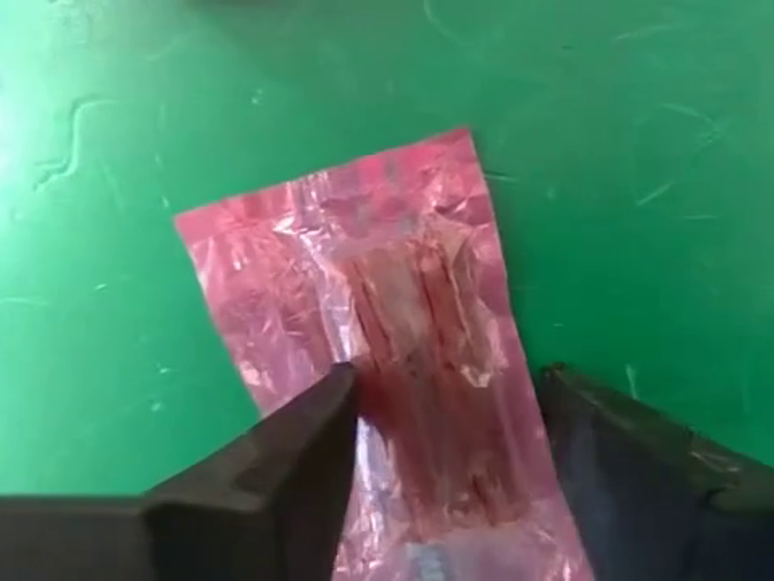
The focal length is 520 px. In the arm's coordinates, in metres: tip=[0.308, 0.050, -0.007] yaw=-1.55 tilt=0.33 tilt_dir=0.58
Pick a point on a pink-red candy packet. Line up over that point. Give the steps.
Pink-red candy packet: pixel (371, 325)
Going straight down, the gripper lands at: (454, 387)
Error right in the picture ≈ -0.016 m
Error up in the picture ≈ 0.014 m
Picture right, in the arm's axes = (cos(yaw), sin(yaw)) = (cos(-1.55), sin(-1.55)) = (0.021, -1.000)
Picture up, in the arm's axes = (-sin(yaw), cos(yaw)) = (1.000, 0.021)
Move = error right × picture right + error up × picture up = -0.016 × (0.021, -1.000) + 0.014 × (1.000, 0.021) = (0.014, 0.016) m
New position = tip + move = (0.308, 0.050) + (0.014, 0.016) = (0.322, 0.066) m
Distance to move = √(0.014² + 0.016²) = 0.021 m
Lined up already (within 0.02 m)? 0.021 ≥ 0.02, so no
